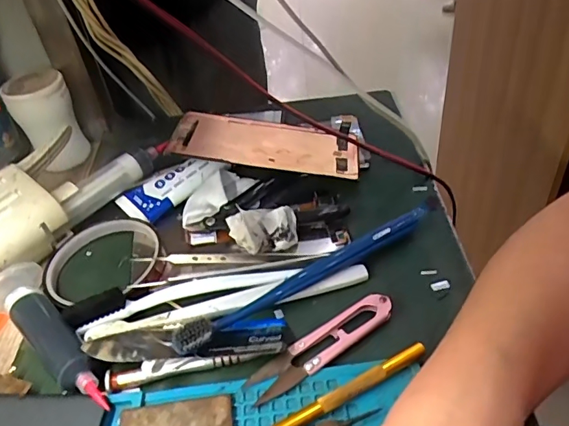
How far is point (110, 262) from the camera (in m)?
0.36
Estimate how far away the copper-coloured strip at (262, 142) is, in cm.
43.0
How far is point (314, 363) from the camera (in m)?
0.29
